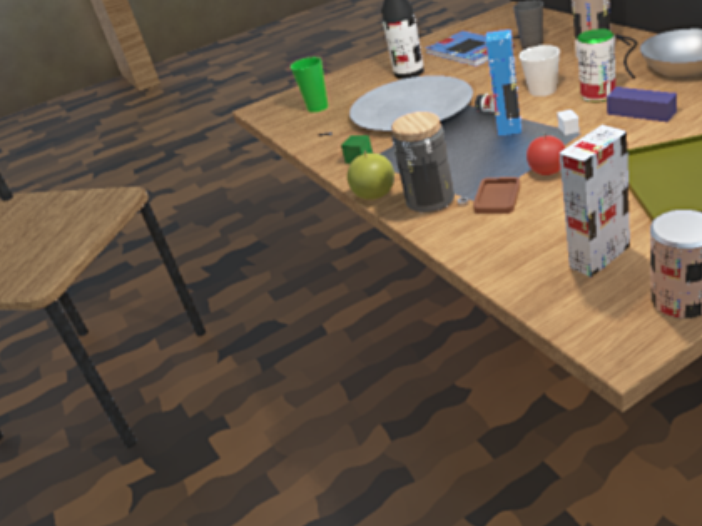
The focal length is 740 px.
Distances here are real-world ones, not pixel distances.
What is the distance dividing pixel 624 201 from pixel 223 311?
4.741ft

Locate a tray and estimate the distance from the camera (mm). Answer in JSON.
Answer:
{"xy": [497, 196], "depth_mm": 1140}

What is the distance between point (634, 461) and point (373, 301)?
32.90 inches

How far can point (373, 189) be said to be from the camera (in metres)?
1.185

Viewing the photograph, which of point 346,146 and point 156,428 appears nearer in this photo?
point 346,146

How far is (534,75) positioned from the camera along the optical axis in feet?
4.532

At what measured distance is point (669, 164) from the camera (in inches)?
43.33

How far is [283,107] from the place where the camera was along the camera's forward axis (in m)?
1.647

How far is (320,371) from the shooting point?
1852 mm

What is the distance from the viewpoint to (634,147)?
114.6cm

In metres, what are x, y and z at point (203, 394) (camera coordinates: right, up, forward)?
(-0.361, -0.324, 1.888)

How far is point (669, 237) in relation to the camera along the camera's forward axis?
786mm

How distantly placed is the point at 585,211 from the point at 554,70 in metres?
0.594

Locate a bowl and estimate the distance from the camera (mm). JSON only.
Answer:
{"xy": [686, 50], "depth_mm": 1394}

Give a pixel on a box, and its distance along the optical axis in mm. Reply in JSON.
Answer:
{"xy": [595, 199], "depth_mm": 878}

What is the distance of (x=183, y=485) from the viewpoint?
166.6cm

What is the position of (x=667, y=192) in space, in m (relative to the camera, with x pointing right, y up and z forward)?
(0.466, 0.103, 1.040)

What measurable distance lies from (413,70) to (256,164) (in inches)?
54.50
